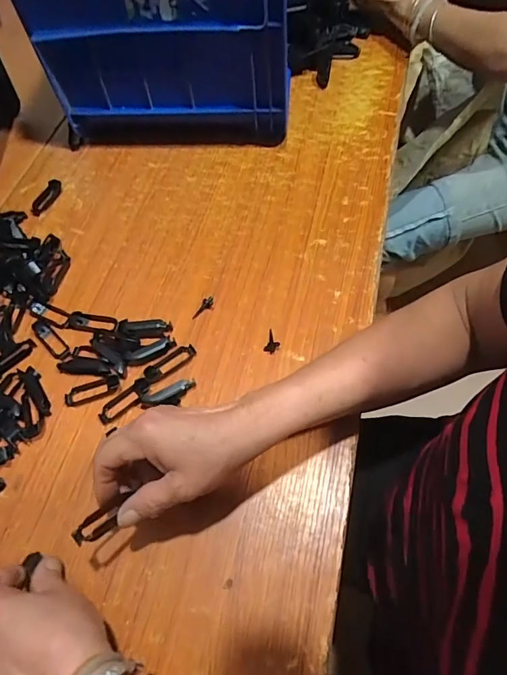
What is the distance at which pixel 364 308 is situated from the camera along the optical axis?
1.560 feet

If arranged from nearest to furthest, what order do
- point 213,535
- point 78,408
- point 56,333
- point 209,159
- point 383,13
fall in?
point 213,535 < point 78,408 < point 56,333 < point 209,159 < point 383,13

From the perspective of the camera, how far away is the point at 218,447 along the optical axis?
0.317 metres

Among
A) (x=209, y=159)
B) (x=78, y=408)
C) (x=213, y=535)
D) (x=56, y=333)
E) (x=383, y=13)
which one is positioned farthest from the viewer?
(x=383, y=13)

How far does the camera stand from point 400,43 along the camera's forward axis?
2.367ft

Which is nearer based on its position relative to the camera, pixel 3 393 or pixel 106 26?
pixel 3 393

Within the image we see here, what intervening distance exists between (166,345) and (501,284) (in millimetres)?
307

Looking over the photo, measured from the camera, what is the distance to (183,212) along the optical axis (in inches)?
22.24

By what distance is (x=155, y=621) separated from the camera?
0.345 m

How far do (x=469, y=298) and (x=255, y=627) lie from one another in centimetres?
30.7

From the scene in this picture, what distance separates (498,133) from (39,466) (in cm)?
89.3

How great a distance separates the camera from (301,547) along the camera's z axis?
365 mm

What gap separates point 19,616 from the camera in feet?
0.908

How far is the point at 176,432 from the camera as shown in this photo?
0.321m

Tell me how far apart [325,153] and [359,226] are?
0.136m

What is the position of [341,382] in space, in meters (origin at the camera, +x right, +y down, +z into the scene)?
(0.070, 0.036, 0.348)

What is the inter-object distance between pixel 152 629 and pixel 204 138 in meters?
0.576

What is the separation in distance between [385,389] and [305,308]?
151mm

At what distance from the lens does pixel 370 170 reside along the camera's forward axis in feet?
1.873

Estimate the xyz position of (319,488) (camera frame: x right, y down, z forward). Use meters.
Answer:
(0.058, 0.134, 0.387)

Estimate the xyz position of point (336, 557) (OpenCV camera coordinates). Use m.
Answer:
(0.068, 0.181, 0.360)

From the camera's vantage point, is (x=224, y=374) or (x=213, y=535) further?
(x=224, y=374)

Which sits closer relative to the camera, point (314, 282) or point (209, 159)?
point (314, 282)
